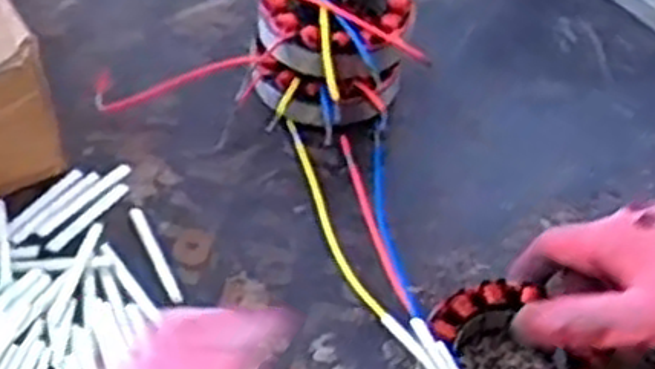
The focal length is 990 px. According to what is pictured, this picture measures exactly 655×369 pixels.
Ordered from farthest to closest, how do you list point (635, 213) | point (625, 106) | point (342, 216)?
point (625, 106) → point (342, 216) → point (635, 213)

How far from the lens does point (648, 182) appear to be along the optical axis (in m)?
0.573

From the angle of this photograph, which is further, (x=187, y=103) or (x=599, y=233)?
(x=187, y=103)

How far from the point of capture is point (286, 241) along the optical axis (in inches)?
21.17

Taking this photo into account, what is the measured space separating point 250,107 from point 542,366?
0.231m

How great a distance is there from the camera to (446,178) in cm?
57.1

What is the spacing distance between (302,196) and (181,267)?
78 millimetres

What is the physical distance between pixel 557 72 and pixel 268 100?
0.192 meters

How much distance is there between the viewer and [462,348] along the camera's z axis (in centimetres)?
49.4

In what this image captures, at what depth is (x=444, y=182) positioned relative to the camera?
22.40 inches

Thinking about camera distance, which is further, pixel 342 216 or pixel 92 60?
pixel 92 60

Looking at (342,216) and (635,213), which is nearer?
(635,213)

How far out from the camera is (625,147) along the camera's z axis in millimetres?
593

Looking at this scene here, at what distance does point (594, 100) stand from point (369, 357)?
24.0 centimetres

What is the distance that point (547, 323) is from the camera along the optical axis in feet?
1.452

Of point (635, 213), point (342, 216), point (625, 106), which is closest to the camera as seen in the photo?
point (635, 213)

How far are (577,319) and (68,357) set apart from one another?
243 mm

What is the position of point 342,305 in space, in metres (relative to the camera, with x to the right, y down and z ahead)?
(0.008, 0.063, 0.512)

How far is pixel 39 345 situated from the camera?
48.8 centimetres

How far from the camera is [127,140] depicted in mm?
579

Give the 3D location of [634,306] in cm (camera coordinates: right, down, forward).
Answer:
(13.7, 5.4, 42.8)

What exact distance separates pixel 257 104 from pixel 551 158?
17.7 centimetres

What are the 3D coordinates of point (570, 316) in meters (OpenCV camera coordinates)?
(0.110, 0.060, 0.439)
